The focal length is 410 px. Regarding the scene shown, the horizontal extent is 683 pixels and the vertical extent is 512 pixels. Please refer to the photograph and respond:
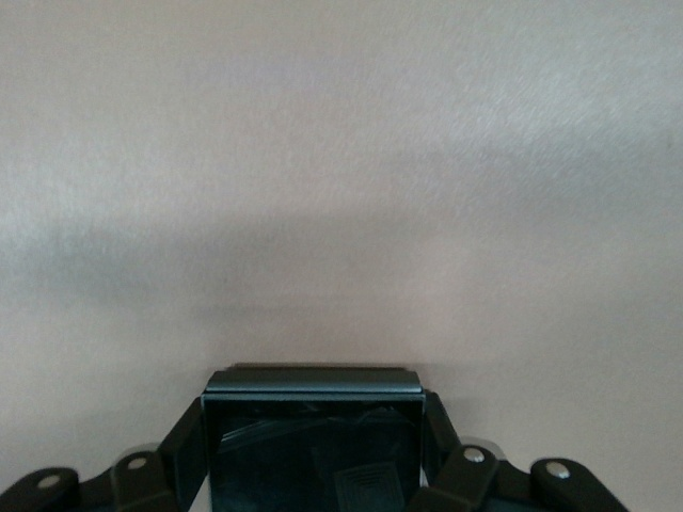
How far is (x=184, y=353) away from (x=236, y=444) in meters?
0.037

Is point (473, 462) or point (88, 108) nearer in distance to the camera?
point (473, 462)

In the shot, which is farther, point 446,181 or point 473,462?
point 446,181

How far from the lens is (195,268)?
142 millimetres

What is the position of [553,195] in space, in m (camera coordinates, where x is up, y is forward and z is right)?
(0.020, 0.135, 0.069)

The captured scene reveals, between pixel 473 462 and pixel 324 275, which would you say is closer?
pixel 473 462

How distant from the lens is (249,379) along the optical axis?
0.452ft

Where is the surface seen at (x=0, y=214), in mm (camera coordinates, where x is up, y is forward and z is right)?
(15, 141, -118)

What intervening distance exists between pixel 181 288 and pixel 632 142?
15.7 cm

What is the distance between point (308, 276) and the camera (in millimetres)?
141

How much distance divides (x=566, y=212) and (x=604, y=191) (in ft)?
0.046

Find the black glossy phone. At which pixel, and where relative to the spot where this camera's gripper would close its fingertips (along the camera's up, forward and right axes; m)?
(310, 436), offset (0.002, -0.030, 0.000)

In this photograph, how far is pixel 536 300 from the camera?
14.0 cm

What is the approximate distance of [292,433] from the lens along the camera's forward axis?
0.438 feet

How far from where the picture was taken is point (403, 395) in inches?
5.24

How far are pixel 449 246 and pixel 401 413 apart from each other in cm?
5.7

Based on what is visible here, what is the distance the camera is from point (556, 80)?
129mm

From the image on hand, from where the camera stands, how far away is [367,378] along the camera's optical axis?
0.455 feet
